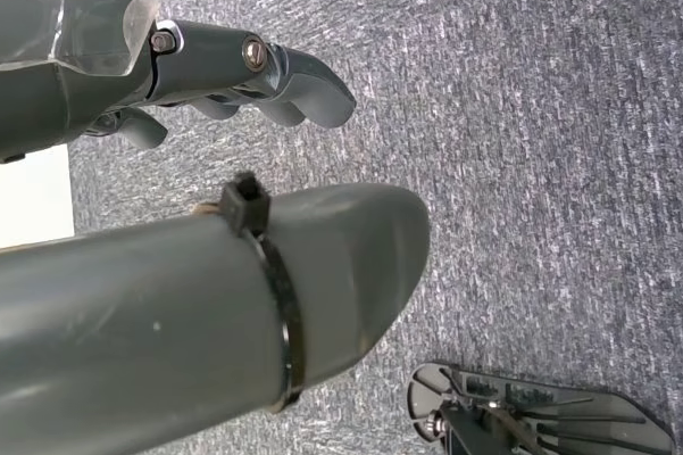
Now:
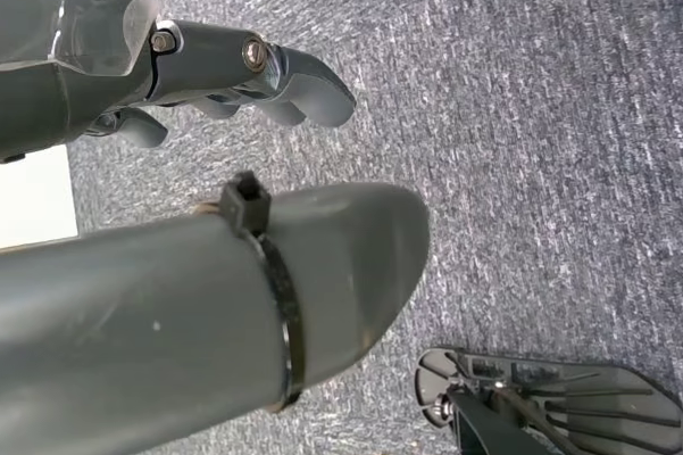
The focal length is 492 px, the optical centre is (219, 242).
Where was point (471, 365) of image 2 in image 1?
[465, 382]
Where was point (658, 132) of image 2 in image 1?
[668, 162]
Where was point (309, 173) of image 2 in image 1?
[313, 179]
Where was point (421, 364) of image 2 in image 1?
[414, 378]
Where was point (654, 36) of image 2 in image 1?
[670, 65]
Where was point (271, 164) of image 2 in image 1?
[274, 167]
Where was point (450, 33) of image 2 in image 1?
[464, 47]
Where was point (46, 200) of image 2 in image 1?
[43, 188]
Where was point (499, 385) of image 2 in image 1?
[493, 405]
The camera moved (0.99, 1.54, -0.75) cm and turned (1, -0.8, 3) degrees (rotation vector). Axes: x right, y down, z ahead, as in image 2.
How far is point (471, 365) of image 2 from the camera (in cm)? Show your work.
In image 1: (465, 382)
Lens distortion: small
With the camera's turn undone = (465, 382) rotated by (-1, 0.8, -3) degrees = (482, 379)
Parallax in y = 379 − 365 = 14 px
Pixels from centre = 379 − 242 = 137 px
Depth = (focal length × move down − pixels from centre × move ahead) ÷ parallax = (492 × 1.54 − 137 × (-0.75)) ÷ 14 = (757.68 − (-102.75)) ÷ 14 = 860.43 ÷ 14 = 61.5 cm
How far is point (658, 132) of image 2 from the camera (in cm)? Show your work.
In image 1: (668, 162)
Lens distortion: too large to triangulate
Depth by eye ≈ 48.8 cm
